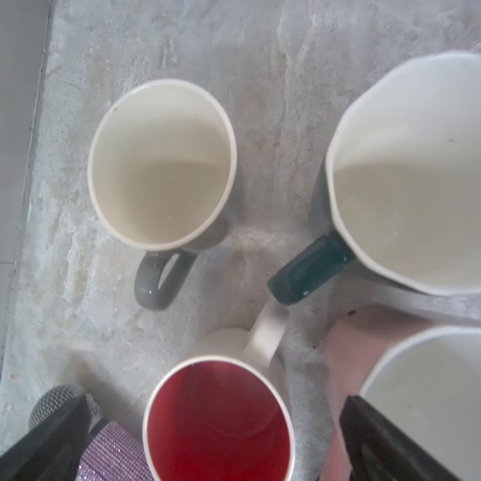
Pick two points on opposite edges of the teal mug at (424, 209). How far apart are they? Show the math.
Actual span ~ 8.2 cm
Edges: (415, 59), (429, 293)
Span in pixels = sqrt((429 - 415)**2 + (293 - 59)**2) = 234 px
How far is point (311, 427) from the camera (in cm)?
20.8
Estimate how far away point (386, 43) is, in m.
0.208
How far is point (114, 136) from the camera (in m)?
0.148
